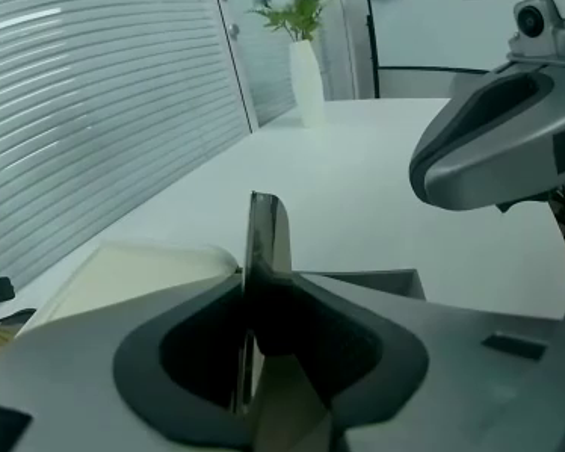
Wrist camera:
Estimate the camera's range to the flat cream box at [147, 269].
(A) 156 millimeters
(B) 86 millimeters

A

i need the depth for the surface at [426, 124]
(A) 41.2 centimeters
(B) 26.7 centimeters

A

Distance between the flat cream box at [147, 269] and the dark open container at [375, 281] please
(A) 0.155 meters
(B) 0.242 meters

A

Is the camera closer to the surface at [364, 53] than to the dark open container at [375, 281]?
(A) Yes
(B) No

B

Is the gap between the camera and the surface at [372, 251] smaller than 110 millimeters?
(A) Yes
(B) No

B

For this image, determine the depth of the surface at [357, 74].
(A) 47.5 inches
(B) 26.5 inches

A

